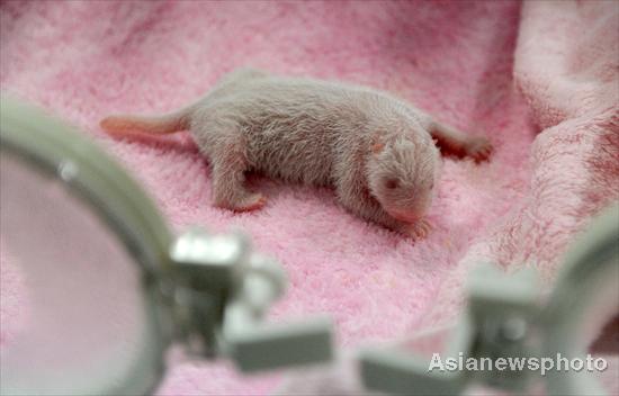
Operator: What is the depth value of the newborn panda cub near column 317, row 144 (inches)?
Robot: The newborn panda cub near column 317, row 144 sits about 22.0 in away.
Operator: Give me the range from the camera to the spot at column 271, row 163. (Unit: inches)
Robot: Somewhere near 22.2 in.
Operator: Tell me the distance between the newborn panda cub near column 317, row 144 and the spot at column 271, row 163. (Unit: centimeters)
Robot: approx 2.4 cm
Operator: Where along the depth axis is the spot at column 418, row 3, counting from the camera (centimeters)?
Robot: It's about 62.7 cm away.
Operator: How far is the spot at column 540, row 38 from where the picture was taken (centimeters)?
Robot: Estimated at 57.6 cm.
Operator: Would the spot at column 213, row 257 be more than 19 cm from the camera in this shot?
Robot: yes
